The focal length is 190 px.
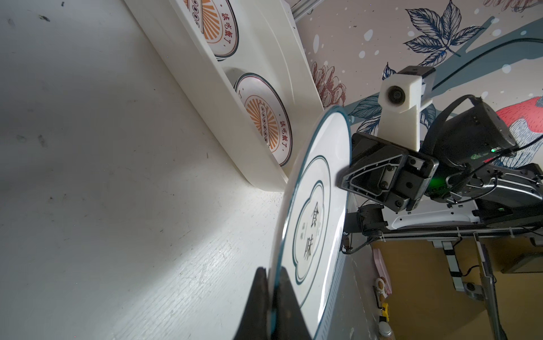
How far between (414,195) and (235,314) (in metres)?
0.272

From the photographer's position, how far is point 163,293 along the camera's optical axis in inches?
7.88

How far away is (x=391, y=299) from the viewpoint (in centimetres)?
95.2

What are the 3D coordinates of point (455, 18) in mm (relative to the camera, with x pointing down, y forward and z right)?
(-430, 596, 581)

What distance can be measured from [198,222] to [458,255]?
1.051 meters

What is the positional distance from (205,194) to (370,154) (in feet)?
0.713

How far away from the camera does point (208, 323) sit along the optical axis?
9.08 inches

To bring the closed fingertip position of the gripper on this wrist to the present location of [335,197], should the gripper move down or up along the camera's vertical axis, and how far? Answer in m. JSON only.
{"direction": "up", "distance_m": 0.020}

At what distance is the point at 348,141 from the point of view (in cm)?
18.8

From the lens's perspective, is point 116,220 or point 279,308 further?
point 116,220

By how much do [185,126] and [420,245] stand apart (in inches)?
42.25

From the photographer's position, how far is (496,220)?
1.324 ft

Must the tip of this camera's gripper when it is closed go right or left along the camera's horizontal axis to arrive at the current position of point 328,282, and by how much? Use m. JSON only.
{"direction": "right", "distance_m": 0.063}

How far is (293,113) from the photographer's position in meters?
0.503

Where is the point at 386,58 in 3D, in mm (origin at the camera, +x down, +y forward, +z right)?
(-375, 713, 436)

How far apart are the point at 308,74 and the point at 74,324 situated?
0.513 meters

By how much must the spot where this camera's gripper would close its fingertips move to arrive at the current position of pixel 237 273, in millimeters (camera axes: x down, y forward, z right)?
(97, 188, -47)

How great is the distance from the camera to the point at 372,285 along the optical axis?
0.816 metres

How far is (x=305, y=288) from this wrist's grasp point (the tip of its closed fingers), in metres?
0.082

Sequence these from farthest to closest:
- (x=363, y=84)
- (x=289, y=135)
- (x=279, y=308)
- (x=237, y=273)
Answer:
(x=363, y=84) → (x=289, y=135) → (x=237, y=273) → (x=279, y=308)

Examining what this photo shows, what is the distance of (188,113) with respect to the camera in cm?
27.4

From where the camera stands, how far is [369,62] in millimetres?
744

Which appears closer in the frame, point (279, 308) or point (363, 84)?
point (279, 308)

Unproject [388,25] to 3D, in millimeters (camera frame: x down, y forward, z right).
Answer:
(-471, 685, 424)

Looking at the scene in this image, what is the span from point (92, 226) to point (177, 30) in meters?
0.198

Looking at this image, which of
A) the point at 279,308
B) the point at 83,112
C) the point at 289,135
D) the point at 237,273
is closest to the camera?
the point at 279,308

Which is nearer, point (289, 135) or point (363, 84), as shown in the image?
point (289, 135)
